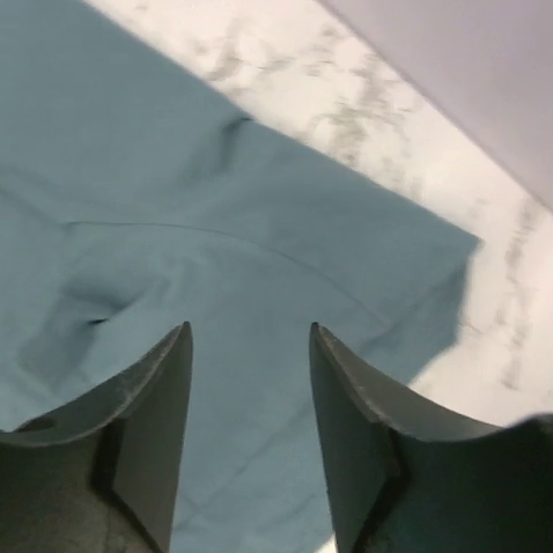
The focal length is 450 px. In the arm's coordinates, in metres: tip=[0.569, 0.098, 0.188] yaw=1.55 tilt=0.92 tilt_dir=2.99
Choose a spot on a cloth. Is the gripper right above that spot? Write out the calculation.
Cloth: pixel (87, 203)
Spot straight below the gripper: (210, 316)
Gap right in the image: about -0.084 m
Gap up in the image: about 0.078 m
Image right, in the arm's axes = (cos(yaw), sin(yaw)) = (cos(1.55), sin(1.55)) = (0.021, 1.000)
Image up, in the arm's axes = (-sin(yaw), cos(yaw)) = (-1.000, 0.021)
Move = gap right * image right + gap up * image up = -0.084 * (0.021, 1.000) + 0.078 * (-1.000, 0.021) = (-0.080, -0.082) m
New position = tip + move = (0.569, 0.098) + (-0.080, -0.082) = (0.489, 0.016) m
Length of the move = sqrt((-0.080)^2 + (-0.082)^2) = 0.115 m
Lined up (within 0.02 m)? 0.115 >= 0.02, so no
